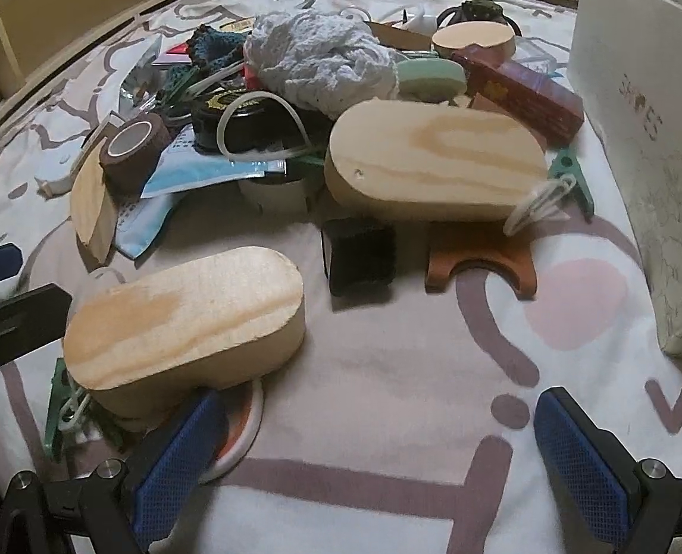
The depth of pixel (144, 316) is four inches.
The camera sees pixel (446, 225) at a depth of six inches.
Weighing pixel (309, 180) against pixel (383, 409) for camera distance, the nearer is pixel (383, 409).
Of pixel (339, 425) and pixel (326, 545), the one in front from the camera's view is pixel (326, 545).
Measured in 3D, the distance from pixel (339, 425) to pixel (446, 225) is three inches.
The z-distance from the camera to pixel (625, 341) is four inches.
